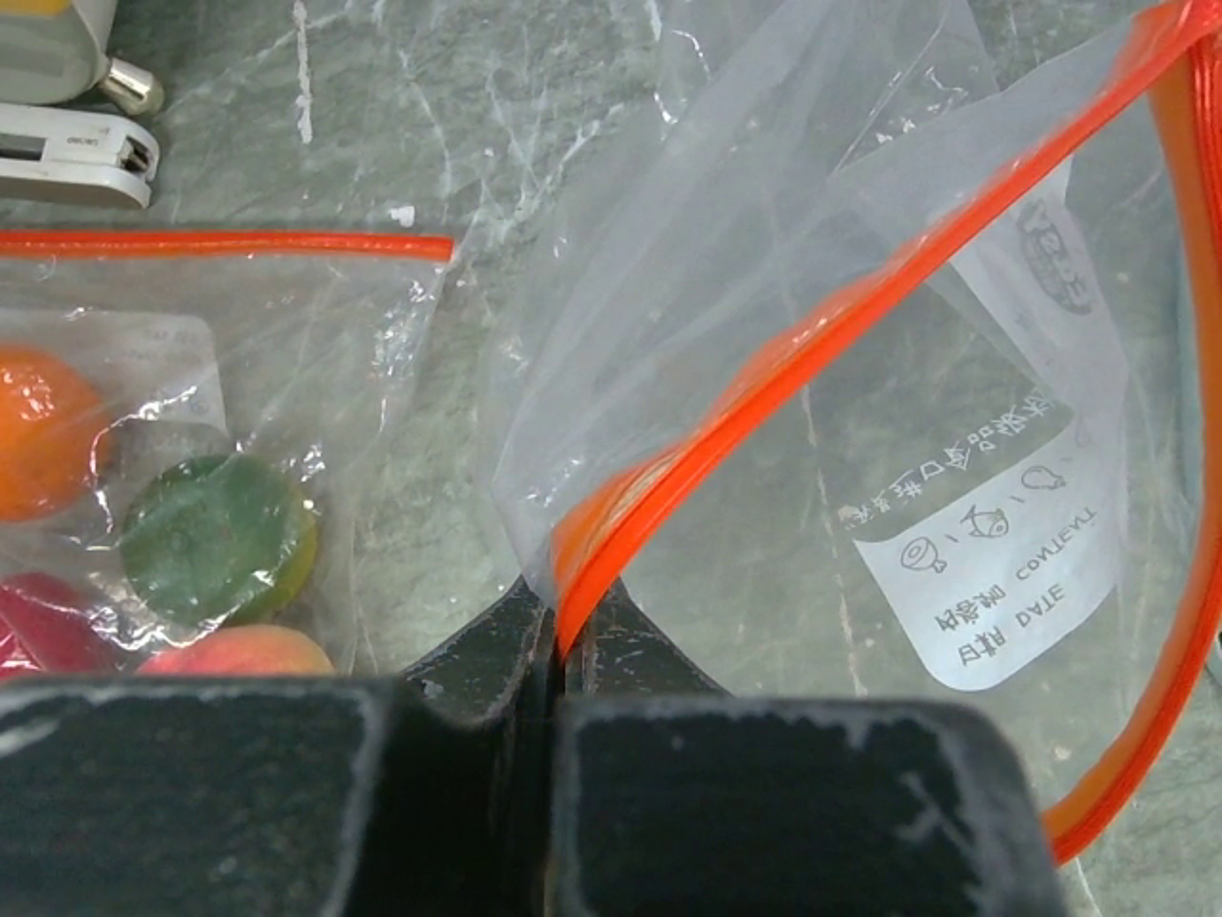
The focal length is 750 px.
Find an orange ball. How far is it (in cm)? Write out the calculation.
Location: (52, 415)
Endpoints: (55, 358), (55, 511)
Span in the image = 511 − 358 = 153 px
Actual span ≈ 6.7 cm
Distance = focal length × actual span / span in the image = 750 × 6.7 / 153 = 32.8 cm
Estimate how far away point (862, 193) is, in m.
0.353
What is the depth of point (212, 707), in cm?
3.7
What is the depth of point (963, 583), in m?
0.342
